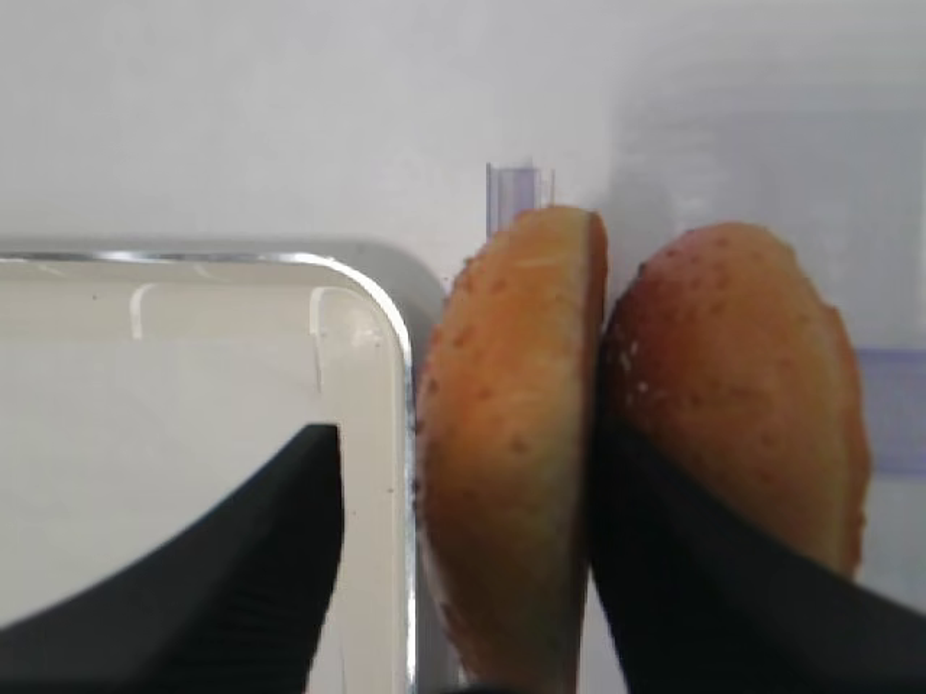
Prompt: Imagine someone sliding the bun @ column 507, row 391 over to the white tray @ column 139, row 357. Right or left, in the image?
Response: left

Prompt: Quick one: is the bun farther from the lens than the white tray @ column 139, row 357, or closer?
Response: closer

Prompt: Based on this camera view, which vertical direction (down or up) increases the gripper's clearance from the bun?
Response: down

